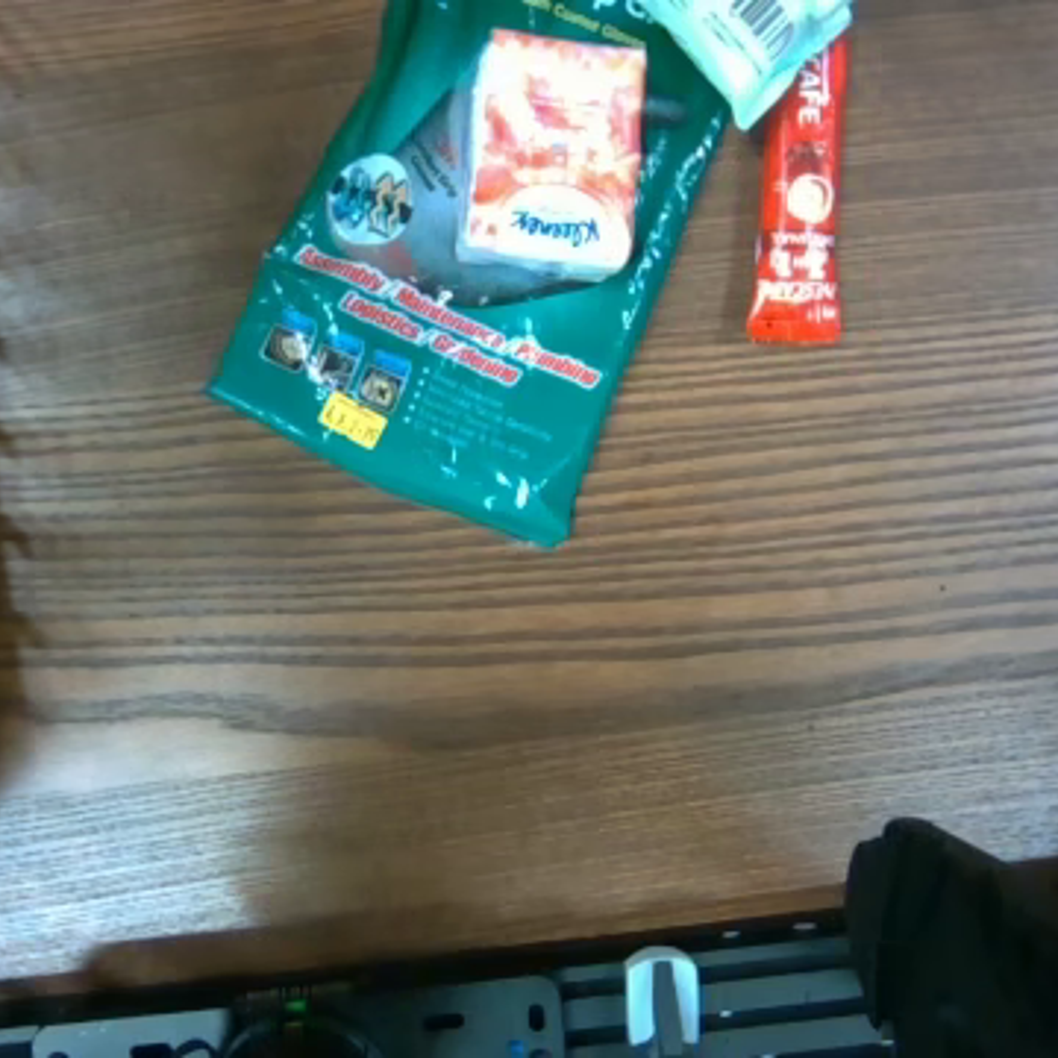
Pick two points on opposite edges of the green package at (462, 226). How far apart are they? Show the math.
Real size ≈ 12.6 cm
Edges: (317, 171), (655, 301)
Size in pixels = √((655 - 317)² + (301 - 171)²) = 362 px
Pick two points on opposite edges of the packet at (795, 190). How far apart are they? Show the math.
Real size ≈ 2.6 cm
Edges: (766, 189), (840, 192)
Size in pixels = √((840 - 766)² + (192 - 189)²) = 74 px
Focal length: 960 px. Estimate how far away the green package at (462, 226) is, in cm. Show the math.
Depth = focal length × real size / size in pixels = 960 × 12.6 / 362 = 33.4 cm
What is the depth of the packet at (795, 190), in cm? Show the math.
Depth = focal length × real size / size in pixels = 960 × 2.6 / 74 = 33.7 cm
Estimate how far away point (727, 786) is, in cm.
37.4
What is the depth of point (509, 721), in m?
0.37
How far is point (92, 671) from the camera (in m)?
0.37
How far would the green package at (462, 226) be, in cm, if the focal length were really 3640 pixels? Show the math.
Depth = focal length × real size / size in pixels = 3640 × 12.6 / 362 = 126.7 cm
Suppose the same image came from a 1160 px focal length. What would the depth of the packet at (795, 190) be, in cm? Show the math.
Depth = focal length × real size / size in pixels = 1160 × 2.6 / 74 = 40.8 cm
